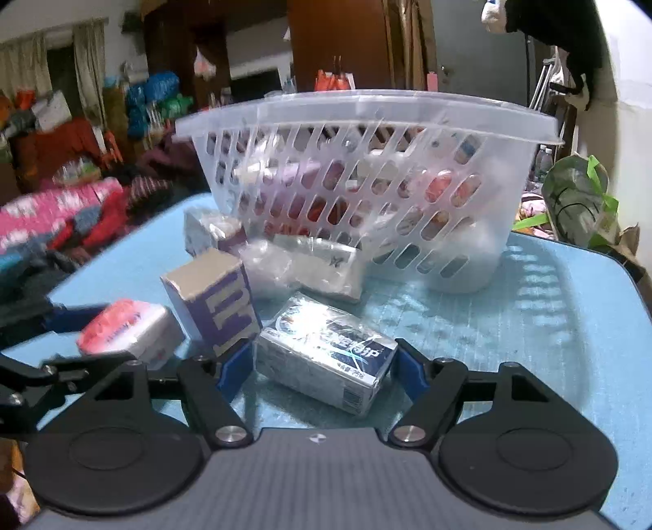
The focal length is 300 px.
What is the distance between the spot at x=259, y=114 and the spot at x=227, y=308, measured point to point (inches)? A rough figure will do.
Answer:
5
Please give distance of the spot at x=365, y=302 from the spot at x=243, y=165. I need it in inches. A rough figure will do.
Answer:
5
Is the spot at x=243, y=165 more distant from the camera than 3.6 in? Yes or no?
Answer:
Yes
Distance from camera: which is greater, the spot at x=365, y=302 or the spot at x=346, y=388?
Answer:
spot at x=365, y=302
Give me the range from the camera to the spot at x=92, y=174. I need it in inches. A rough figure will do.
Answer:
83
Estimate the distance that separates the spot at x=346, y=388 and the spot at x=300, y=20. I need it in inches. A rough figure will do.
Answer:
103
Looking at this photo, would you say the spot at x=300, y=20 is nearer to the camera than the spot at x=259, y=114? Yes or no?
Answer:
No
